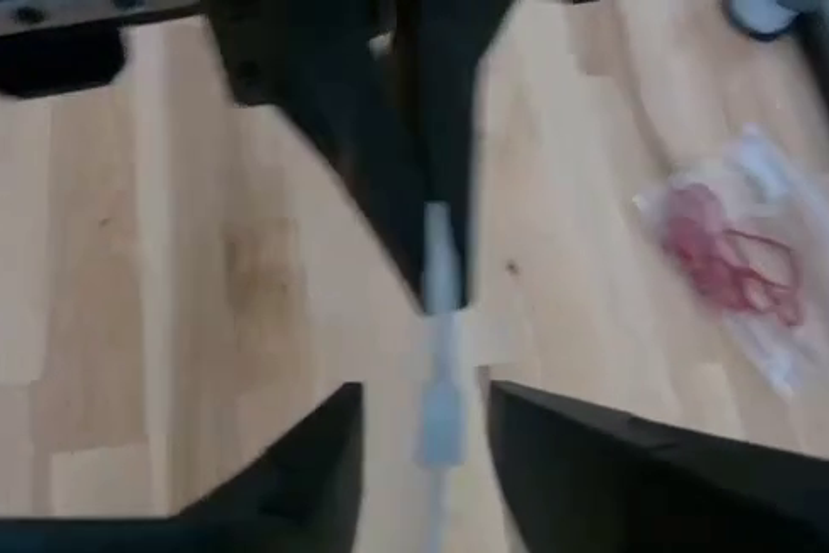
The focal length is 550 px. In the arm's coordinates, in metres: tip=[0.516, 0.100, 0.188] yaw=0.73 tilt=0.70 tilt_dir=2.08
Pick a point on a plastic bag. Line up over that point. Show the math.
Plastic bag: pixel (755, 240)
Going straight down, the gripper lands at: (328, 459)
Offset right in the image ≈ 0.304 m
Offset up in the image ≈ 0.156 m
Image right, in the arm's axes = (cos(yaw), sin(yaw)) = (cos(0.73), sin(0.73)) = (0.745, 0.667)
Image up, in the arm's axes = (-sin(yaw), cos(yaw)) = (-0.667, 0.745)
Move = offset right × image right + offset up × image up = 0.304 × (0.745, 0.667) + 0.156 × (-0.667, 0.745) = (0.122, 0.319) m
Goal = tip + move = (0.516, 0.100) + (0.122, 0.319) = (0.638, 0.419) m
Length of the move = √(0.122² + 0.319²) = 0.342 m
Already lined up (within 0.02 m)? 0.342 ≥ 0.02, so no
